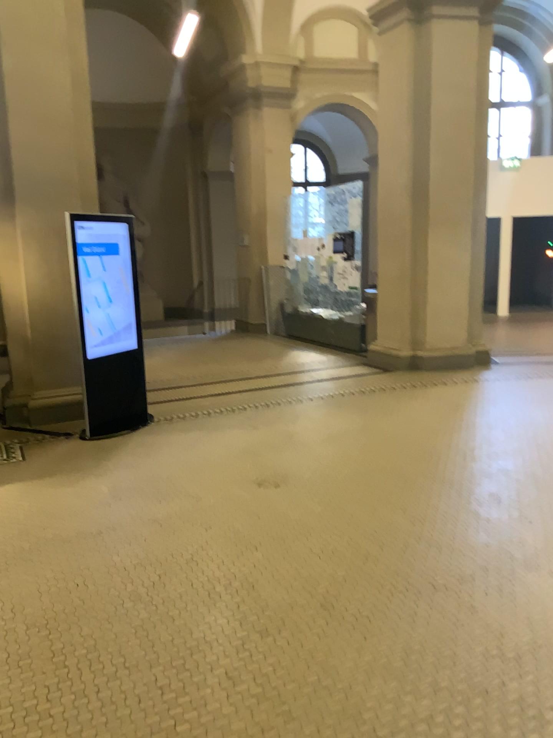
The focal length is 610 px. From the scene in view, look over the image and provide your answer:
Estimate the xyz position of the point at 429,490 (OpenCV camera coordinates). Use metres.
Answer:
(0.95, 0.80, 3.77)

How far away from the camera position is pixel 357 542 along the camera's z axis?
3.12 meters

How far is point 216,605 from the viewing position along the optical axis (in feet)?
8.55

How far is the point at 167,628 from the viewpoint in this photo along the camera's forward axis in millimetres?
2457

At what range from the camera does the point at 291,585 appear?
2.74m

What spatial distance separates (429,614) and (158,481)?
2.10 meters

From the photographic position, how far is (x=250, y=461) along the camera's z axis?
14.3ft

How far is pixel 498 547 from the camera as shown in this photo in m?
3.05

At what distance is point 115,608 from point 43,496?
4.85 feet

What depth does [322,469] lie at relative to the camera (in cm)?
416

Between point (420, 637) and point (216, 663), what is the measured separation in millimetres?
790

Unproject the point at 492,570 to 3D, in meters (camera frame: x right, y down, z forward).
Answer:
(1.01, 0.97, 2.83)

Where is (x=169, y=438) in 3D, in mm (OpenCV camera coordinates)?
(-858, 629, 4957)

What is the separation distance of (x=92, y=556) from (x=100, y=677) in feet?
3.04

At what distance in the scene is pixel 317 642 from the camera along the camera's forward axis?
234 centimetres

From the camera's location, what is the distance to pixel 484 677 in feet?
7.00
